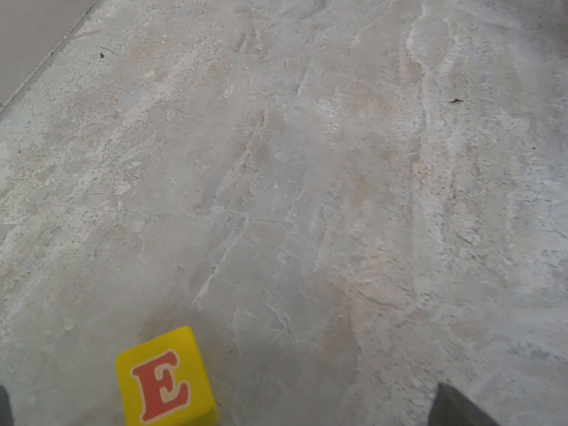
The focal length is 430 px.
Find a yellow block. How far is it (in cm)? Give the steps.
Pixel: (164, 382)
Opposite edges: (123, 405), (207, 378)
Apparent span = √((207 − 123)² + (405 − 378)²) = 88 px
Physical span ≈ 2.8 cm
Depth = focal length × physical span ÷ apparent span = 430 × 2.8 ÷ 88 = 13.7 cm
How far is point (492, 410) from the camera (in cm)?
14.3
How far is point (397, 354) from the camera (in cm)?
15.7
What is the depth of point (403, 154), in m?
0.213
